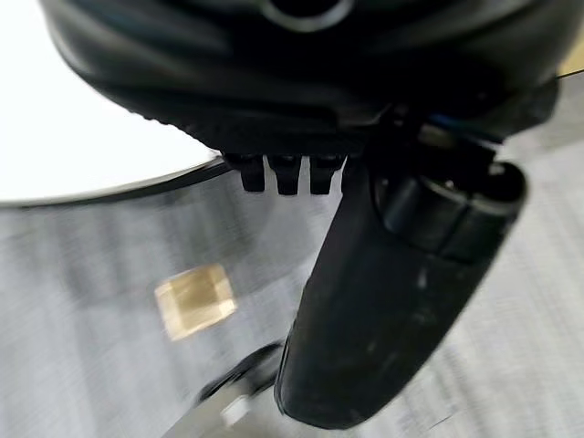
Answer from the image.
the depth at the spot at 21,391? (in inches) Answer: 19.1
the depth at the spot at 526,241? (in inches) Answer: 28.5
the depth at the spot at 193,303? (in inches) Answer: 22.6
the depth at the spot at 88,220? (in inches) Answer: 23.1
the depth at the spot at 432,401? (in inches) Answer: 23.0
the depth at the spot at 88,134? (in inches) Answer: 10.1
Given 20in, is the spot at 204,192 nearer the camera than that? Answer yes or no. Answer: No.
